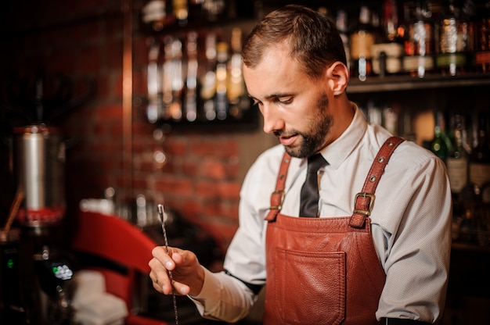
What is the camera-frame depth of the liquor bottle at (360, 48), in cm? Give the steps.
Edges: (362, 6), (362, 81)
True size across the line of sight ≈ 28.9 cm
Apparent size = 81 - 6 = 75 px
Focal length ≈ 500 px
Depth = focal length × true size / apparent size = 500 × 28.9 / 75 = 192.7 cm
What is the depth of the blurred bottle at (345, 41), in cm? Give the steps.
Edges: (342, 10), (348, 67)
True size across the line of sight ≈ 23.3 cm
Apparent size = √((348 - 342)² + (67 - 10)²) = 57 px
Depth = focal length × true size / apparent size = 500 × 23.3 / 57 = 204.4 cm
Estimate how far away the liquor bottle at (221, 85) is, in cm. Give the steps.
Edges: (222, 41), (221, 120)
True size across the line of sight ≈ 38.5 cm
Apparent size = √((222 - 221)² + (120 - 41)²) = 79 px
Depth = focal length × true size / apparent size = 500 × 38.5 / 79 = 243.7 cm
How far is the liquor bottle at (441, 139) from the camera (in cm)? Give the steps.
Edges: (437, 110), (445, 162)
True size across the line of sight ≈ 19.9 cm
Apparent size = √((445 - 437)² + (162 - 110)²) = 53 px
Depth = focal length × true size / apparent size = 500 × 19.9 / 53 = 187.7 cm
